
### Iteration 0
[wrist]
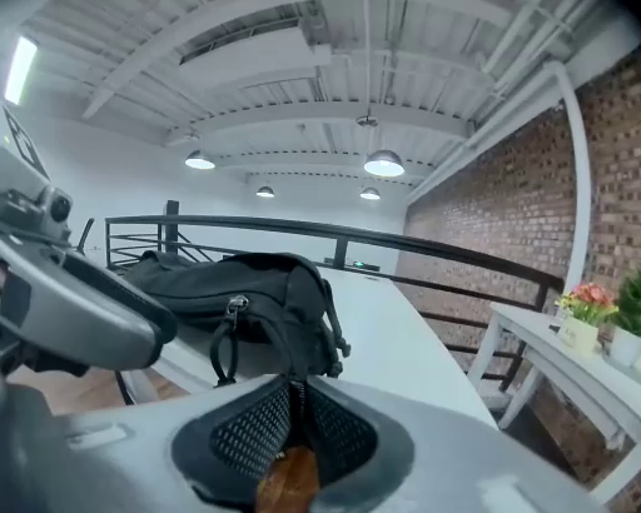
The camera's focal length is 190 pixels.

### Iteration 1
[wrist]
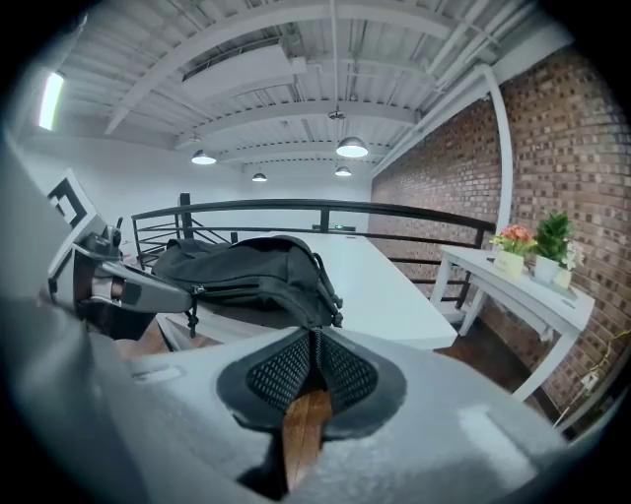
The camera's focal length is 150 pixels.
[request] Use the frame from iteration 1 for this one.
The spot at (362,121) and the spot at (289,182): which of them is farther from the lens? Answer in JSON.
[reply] {"value": "spot at (289,182)"}
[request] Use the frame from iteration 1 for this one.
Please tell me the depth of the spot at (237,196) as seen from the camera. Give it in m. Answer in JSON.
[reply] {"value_m": 5.78}
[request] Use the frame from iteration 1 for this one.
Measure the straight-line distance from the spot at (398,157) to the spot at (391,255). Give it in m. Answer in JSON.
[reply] {"value_m": 2.53}
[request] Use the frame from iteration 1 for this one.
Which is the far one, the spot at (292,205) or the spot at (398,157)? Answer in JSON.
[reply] {"value": "spot at (398,157)"}
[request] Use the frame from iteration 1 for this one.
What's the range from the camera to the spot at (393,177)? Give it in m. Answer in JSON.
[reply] {"value_m": 3.53}
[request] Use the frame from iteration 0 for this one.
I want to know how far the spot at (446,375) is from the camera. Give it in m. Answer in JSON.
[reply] {"value_m": 0.20}
